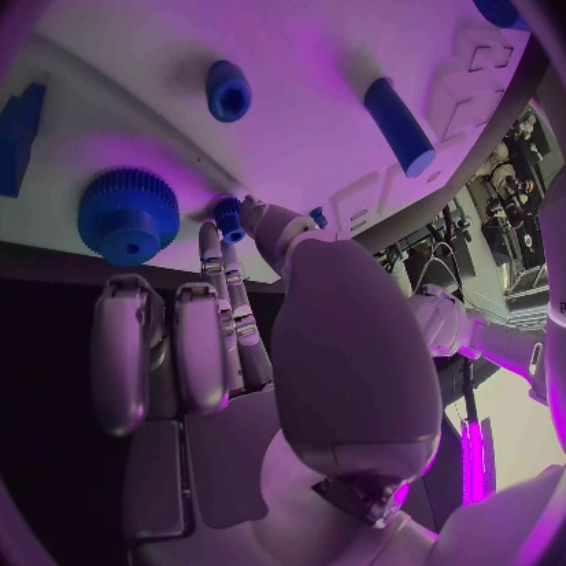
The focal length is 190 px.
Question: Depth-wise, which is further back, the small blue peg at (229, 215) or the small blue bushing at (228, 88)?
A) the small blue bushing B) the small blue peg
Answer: B

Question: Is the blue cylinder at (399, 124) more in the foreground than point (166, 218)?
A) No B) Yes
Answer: B

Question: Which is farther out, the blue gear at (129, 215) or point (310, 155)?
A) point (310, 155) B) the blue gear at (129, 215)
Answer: A

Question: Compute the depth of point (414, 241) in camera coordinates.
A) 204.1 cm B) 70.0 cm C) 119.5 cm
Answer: C

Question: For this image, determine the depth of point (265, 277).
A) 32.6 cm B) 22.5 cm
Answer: A

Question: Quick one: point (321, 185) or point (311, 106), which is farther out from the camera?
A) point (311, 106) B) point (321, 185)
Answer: B

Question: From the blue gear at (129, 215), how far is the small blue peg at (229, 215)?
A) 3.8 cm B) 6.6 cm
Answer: B

